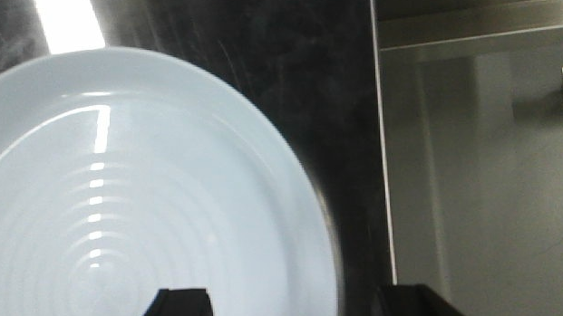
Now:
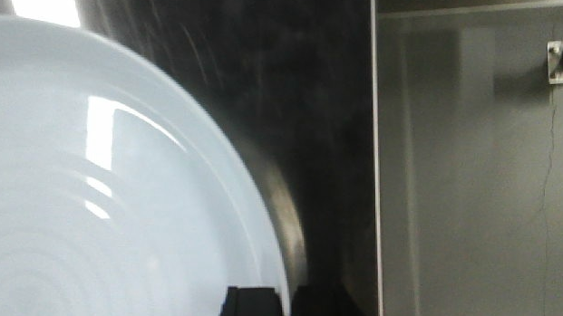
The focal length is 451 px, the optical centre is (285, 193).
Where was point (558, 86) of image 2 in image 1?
out of view
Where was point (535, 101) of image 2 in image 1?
[556, 122]
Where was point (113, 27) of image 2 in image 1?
[164, 46]
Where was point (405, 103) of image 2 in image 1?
[426, 131]
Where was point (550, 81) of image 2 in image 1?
out of view
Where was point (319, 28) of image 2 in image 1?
[328, 33]
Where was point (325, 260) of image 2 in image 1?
[342, 221]
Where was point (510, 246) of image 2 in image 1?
[544, 268]
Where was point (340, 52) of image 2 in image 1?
[346, 50]
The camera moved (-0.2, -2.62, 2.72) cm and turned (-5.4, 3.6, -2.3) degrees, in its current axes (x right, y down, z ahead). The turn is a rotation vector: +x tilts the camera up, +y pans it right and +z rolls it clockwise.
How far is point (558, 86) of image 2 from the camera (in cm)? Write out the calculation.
In image 1: out of view, so can't triangulate
Estimated depth ≈ 86.3 cm
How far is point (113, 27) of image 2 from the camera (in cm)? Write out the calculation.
In image 1: (164, 46)
Lens distortion: small
Corrected for the turn = (164, 46) rotated by (5.4, -3.6, 2.3) degrees = (135, -12)
Disparity in y = -12 − 27 = -39 px
Pixels from centre = -12 − 193 = -205 px
Depth = (focal length × move down − pixels from centre × move ahead) ÷ disparity = (451 × (-2.62) − (-205) × 2.72) ÷ (-39) = (-1181.62 − (-557.6)) ÷ (-39) = -624.02 ÷ (-39) = 16.0 cm
